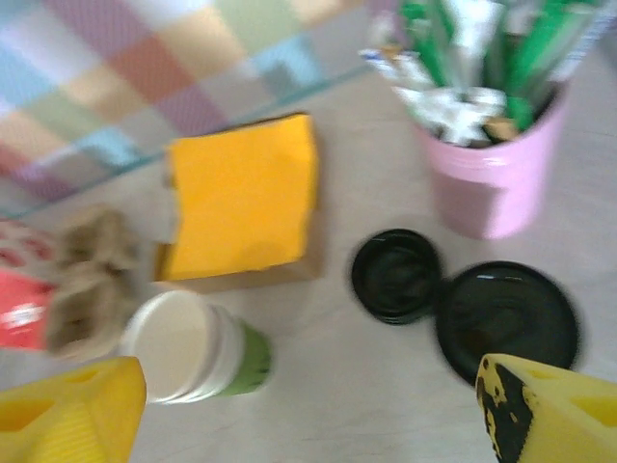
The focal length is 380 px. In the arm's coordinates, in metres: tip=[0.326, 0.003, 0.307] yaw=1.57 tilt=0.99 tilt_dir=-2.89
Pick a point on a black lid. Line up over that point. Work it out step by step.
Black lid: at (397, 269)
Where the gripper would land: (428, 414)
Gap right in the image ≈ -0.007 m
Gap up in the image ≈ 0.129 m
Image right, in the arm's axes = (cos(yaw), sin(yaw)) = (cos(1.57), sin(1.57)) = (0.001, 1.000)
Image up, in the arm's axes = (-sin(yaw), cos(yaw)) = (-1.000, 0.001)
Move = gap right × image right + gap up × image up = -0.007 × (0.001, 1.000) + 0.129 × (-1.000, 0.001) = (-0.129, -0.007) m
New position = tip + move = (0.326, 0.003) + (-0.129, -0.007) = (0.197, -0.004) m
Length of the move = √((-0.129)² + (-0.007)²) = 0.129 m
Lined up before the move (within 0.02 m)? 0.129 ≥ 0.02, so no
